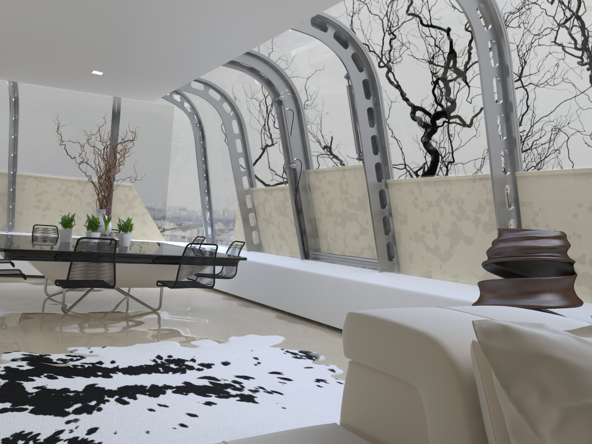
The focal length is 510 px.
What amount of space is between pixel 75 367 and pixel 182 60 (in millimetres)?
3508

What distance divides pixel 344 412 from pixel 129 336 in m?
3.54

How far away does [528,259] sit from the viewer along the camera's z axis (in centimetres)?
320

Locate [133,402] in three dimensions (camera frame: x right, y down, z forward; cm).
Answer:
(-97, 108, 305)

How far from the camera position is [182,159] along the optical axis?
938 cm

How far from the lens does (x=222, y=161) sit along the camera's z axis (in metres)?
8.92

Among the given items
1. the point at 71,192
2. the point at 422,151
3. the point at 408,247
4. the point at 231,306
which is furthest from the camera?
the point at 71,192

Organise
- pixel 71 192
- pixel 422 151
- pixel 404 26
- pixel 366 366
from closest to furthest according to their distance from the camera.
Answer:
pixel 366 366 → pixel 404 26 → pixel 422 151 → pixel 71 192

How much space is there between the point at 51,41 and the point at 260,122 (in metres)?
3.05

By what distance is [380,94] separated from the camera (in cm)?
547

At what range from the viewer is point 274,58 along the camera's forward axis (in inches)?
249

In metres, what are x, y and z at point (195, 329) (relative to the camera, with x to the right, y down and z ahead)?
(-1.05, 1.12, 5.34)

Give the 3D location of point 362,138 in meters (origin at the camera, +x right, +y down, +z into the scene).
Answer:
(0.71, -0.88, 5.42)

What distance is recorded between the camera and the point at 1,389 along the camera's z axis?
3.10 meters

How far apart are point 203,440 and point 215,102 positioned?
6.03m

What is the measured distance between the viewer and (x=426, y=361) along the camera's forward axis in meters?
1.45

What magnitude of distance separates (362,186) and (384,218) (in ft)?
1.54

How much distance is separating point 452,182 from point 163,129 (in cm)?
588

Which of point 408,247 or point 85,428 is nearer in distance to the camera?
point 85,428

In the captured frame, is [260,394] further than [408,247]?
No

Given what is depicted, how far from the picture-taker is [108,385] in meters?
3.33

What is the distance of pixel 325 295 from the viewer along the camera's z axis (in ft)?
19.6

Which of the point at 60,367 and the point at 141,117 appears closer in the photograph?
the point at 60,367
